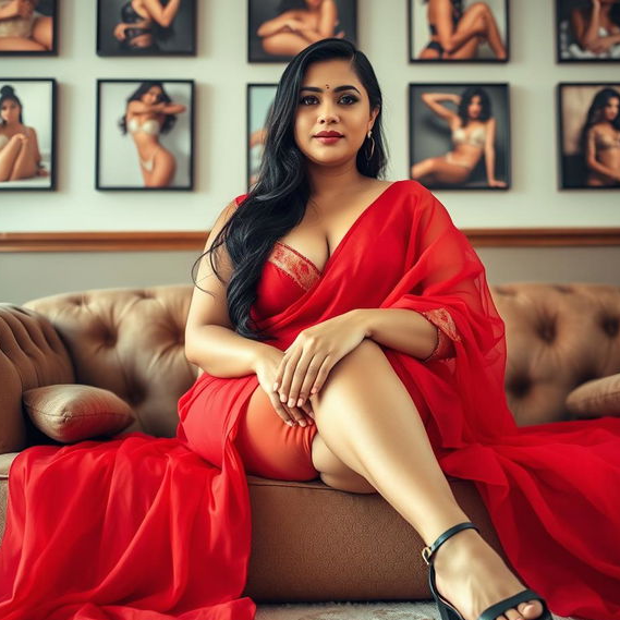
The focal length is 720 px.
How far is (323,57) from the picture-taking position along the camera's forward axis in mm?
1701

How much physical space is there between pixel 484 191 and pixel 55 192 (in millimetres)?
1562

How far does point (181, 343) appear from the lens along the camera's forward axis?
88.6 inches

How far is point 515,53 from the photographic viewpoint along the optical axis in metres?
2.68

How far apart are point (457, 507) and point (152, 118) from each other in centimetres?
198

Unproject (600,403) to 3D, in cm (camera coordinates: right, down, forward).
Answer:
(77, 25, 189)

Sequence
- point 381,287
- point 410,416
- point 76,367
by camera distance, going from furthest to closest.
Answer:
1. point 76,367
2. point 381,287
3. point 410,416

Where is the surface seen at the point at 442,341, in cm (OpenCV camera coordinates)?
(27, 6, 144)

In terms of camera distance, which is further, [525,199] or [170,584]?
[525,199]

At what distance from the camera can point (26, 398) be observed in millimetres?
1663

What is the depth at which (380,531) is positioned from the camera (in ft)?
4.56

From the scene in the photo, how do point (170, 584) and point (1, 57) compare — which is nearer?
point (170, 584)

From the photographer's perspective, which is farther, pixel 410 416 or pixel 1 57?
pixel 1 57

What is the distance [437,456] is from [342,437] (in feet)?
0.84

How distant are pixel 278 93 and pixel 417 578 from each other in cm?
114

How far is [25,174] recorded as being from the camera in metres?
2.63

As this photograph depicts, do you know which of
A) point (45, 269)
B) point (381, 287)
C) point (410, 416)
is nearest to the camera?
point (410, 416)

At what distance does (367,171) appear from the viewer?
1.87m

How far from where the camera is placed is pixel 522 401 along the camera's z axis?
7.20 ft

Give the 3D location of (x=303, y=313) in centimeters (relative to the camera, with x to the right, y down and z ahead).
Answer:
(-1, 1, 159)

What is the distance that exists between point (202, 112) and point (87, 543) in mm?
1758

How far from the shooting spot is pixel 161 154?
2646 mm

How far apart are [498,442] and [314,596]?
0.50 m
